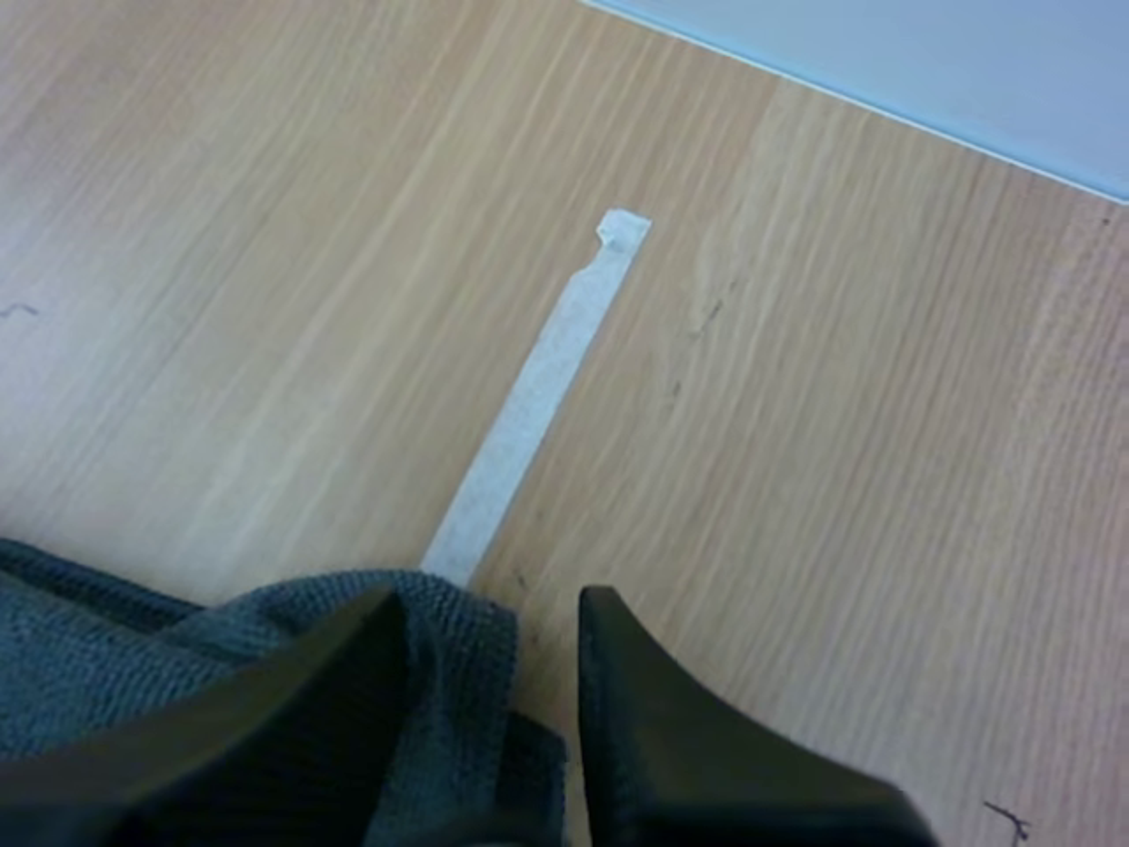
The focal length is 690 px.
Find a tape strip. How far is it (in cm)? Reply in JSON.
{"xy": [477, 512], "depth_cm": 15.7}
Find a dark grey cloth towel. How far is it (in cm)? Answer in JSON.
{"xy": [99, 652], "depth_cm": 12.5}
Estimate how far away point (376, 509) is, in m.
0.157
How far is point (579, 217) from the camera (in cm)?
17.6
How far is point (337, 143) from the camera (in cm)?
18.2
